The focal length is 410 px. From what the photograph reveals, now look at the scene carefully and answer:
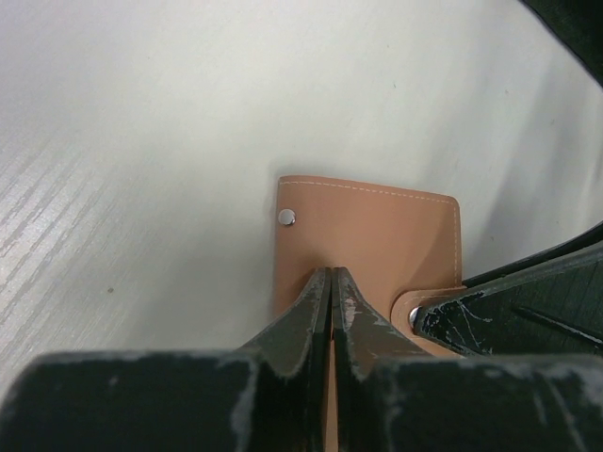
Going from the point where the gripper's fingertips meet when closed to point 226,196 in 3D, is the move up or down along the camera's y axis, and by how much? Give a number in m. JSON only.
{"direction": "up", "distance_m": 0.030}

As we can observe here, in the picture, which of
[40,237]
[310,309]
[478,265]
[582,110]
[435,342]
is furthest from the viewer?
[582,110]

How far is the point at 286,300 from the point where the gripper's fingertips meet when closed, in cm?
1.9

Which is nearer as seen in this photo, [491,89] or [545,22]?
[491,89]

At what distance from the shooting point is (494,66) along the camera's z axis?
0.721 ft

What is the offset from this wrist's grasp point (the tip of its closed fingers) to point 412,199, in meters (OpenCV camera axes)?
(0.036, -0.030, 0.020)

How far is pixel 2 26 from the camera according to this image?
0.127 m

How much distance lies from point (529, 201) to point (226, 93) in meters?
0.176

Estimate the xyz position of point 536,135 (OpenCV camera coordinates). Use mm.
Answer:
(140, -54, 231)

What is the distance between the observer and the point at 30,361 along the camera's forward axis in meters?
0.123

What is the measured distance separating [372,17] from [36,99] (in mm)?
139

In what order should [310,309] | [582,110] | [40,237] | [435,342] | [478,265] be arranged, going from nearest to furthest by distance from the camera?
[310,309], [40,237], [435,342], [478,265], [582,110]

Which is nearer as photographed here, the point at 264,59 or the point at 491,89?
the point at 264,59

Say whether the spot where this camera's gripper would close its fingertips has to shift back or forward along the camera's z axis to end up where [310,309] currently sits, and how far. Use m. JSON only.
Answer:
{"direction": "back", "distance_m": 0.047}

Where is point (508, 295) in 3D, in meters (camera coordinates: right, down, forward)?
(0.074, 0.025, 0.138)

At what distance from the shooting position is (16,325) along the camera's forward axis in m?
0.122

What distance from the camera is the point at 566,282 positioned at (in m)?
0.130

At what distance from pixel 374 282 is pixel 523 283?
54mm

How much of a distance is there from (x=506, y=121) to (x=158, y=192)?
188 mm

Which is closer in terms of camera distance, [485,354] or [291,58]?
[485,354]

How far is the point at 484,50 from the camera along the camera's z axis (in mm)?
217

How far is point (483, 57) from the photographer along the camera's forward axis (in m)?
0.217

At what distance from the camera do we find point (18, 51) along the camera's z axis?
0.421 ft

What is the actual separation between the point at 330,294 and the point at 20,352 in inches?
3.53

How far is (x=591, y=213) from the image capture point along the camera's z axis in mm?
248

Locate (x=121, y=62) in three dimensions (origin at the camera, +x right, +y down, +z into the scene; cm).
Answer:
(-5.9, -5.4, 14.0)
